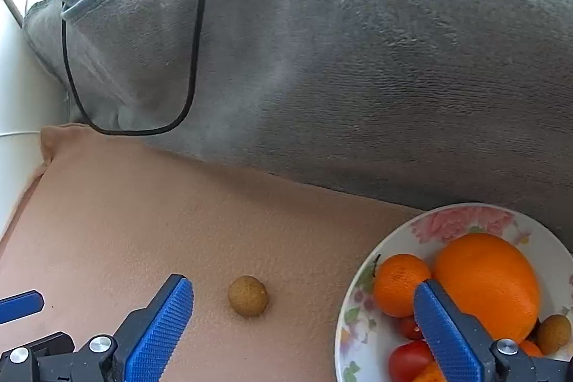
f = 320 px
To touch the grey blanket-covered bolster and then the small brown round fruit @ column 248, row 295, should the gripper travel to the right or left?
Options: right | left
left
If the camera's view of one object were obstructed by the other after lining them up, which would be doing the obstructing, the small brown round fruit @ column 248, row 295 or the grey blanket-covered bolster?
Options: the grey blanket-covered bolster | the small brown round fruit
the grey blanket-covered bolster
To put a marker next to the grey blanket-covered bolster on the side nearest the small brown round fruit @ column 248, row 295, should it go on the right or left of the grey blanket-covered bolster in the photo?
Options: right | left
left
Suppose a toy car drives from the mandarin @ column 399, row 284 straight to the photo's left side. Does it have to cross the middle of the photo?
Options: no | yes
yes
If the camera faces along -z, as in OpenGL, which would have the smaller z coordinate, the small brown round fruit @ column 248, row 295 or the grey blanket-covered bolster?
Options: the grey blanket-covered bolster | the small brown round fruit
the small brown round fruit
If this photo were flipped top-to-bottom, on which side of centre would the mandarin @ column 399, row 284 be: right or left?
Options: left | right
right
